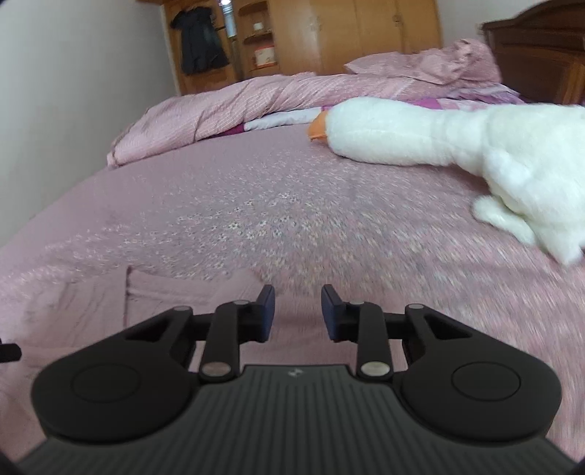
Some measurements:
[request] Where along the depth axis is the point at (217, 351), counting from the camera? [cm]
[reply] approx. 6.3 centimeters
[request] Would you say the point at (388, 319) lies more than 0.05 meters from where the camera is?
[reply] yes
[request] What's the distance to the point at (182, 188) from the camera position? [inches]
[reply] approx. 21.3 inches
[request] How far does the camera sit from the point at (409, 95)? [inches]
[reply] approx. 34.5 inches
